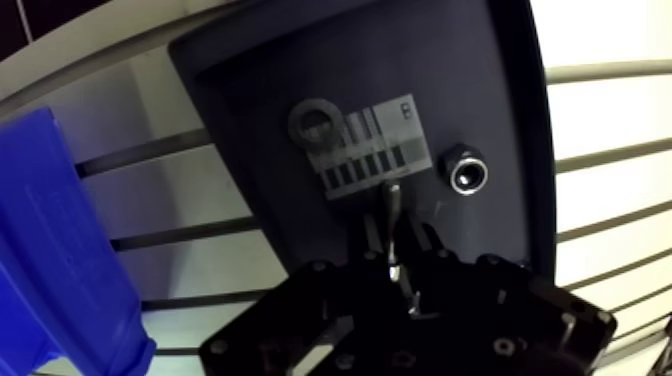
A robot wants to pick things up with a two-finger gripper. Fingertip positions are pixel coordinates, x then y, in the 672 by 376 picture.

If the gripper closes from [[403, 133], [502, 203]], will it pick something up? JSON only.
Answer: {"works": true}

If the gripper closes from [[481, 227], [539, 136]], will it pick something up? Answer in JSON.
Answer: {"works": false, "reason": "misses"}

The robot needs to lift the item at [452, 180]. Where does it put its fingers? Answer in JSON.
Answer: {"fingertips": [[425, 191], [497, 138]]}

